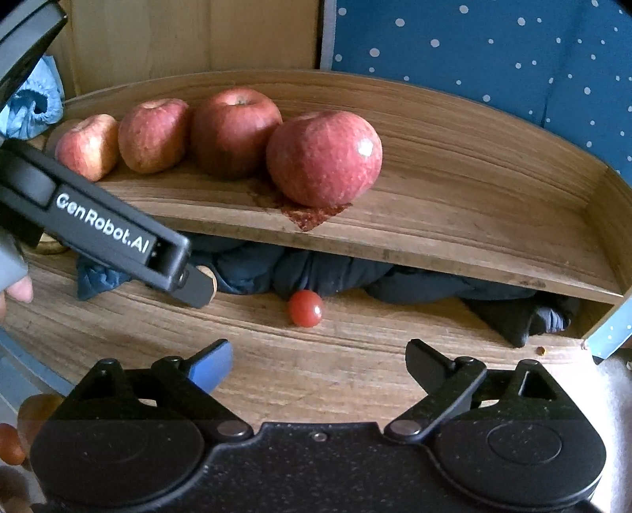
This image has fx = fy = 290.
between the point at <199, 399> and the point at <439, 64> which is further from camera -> the point at <439, 64>
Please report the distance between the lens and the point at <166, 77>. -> approximately 19.4 cm
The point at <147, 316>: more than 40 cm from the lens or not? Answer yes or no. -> no
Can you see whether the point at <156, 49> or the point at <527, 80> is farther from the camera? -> the point at <156, 49>
